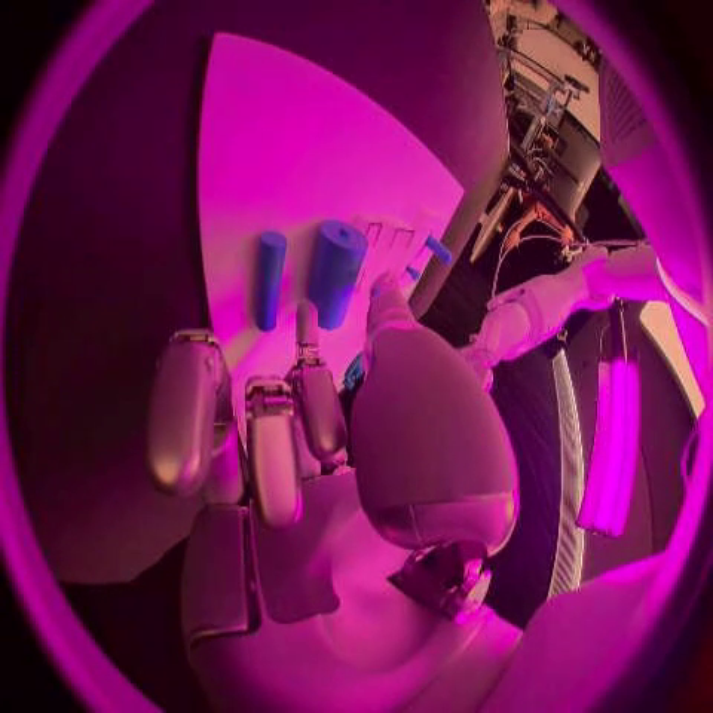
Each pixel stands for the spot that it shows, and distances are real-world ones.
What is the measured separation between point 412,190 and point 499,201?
4.817ft

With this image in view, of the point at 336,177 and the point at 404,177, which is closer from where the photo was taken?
the point at 336,177

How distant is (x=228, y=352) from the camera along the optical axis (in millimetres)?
122

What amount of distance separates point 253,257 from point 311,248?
1.69 inches

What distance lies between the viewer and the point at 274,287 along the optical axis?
102 millimetres

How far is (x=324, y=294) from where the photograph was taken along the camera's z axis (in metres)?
0.14

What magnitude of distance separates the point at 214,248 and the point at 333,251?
6.6 centimetres

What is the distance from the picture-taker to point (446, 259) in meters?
0.25

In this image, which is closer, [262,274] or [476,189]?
[262,274]

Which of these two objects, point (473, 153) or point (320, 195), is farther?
point (473, 153)

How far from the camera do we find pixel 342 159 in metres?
0.10

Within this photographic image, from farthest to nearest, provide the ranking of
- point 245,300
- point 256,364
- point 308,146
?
point 256,364, point 245,300, point 308,146

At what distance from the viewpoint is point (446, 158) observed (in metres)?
0.17

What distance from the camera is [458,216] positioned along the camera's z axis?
33.3cm

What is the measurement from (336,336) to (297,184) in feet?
0.54

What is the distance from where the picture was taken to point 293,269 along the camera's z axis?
12.7 centimetres

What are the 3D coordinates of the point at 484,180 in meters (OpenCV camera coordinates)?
(0.311, -0.326, 0.329)

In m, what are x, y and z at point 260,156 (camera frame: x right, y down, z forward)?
(-0.040, -0.071, 0.066)

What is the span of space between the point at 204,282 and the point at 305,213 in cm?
6.6

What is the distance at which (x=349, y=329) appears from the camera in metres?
0.26

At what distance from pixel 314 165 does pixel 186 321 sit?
9.9 cm

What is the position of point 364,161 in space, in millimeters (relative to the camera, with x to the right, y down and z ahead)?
(9, -105, 109)

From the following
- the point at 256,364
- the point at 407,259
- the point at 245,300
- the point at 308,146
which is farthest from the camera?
the point at 407,259
